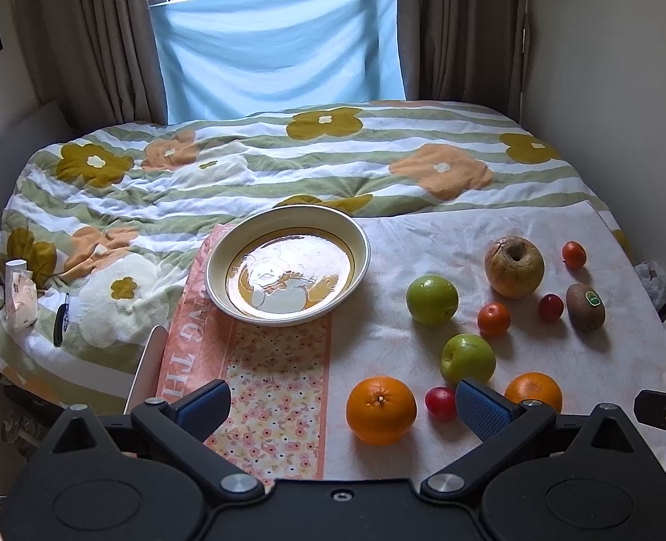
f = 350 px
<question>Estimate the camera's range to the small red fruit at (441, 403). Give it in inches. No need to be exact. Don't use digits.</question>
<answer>Eleven inches</answer>
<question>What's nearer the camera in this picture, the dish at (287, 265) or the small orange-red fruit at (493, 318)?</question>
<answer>The small orange-red fruit</answer>
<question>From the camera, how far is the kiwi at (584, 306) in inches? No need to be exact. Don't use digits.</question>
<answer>Thirteen inches</answer>
